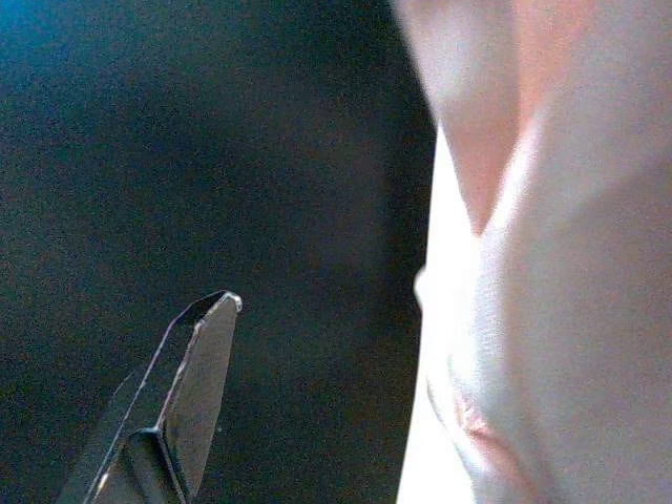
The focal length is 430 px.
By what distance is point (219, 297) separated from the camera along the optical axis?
11.0 cm

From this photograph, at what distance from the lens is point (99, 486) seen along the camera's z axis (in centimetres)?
6.5

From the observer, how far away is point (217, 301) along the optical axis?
0.11 metres

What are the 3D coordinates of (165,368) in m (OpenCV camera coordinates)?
(-0.032, 0.022, 0.080)

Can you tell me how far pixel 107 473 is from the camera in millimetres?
64

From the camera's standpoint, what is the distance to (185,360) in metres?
0.08

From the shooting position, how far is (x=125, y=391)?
3.18 inches

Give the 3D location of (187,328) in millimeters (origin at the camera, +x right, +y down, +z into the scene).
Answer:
(-32, 16, 90)

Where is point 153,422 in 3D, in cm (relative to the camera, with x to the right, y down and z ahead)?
(-3.0, 2.8, 6.9)

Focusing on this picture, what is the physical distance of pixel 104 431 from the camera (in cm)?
7.3

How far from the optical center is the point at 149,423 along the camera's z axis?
69 mm

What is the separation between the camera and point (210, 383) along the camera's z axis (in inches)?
3.40
